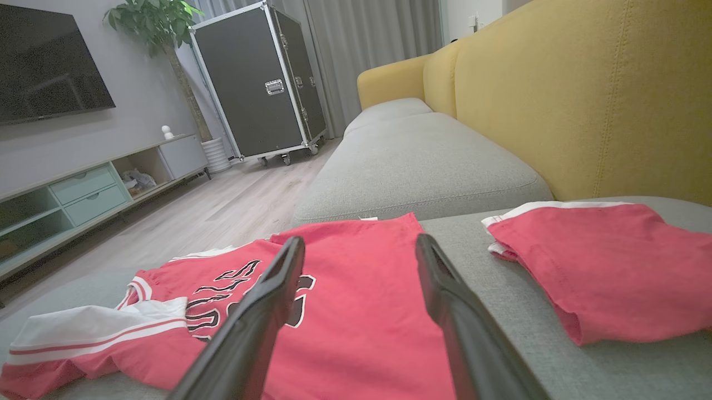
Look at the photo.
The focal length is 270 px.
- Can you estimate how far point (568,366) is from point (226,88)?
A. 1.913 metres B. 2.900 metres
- B.
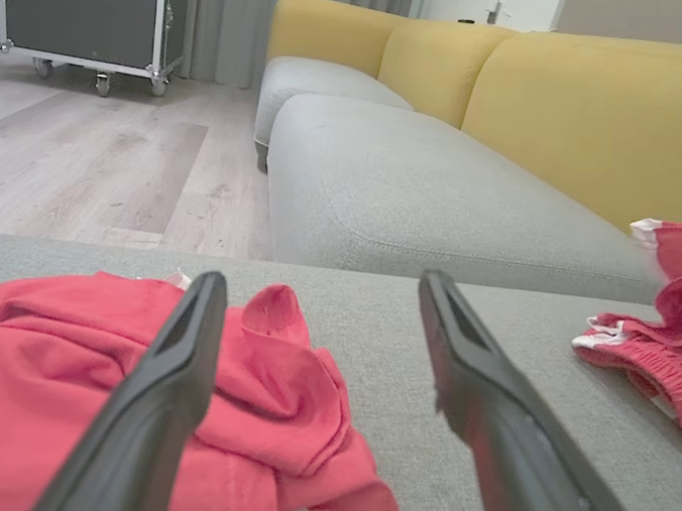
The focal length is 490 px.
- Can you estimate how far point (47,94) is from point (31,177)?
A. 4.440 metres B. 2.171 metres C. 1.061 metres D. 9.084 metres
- C.
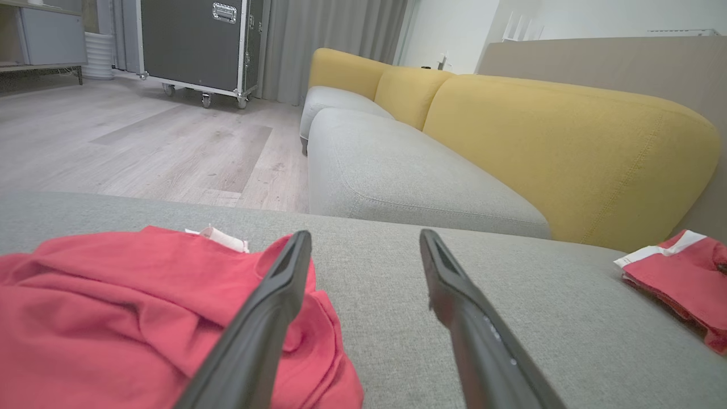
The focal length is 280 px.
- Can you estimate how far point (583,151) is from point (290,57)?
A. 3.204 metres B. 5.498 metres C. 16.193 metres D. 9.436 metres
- A.
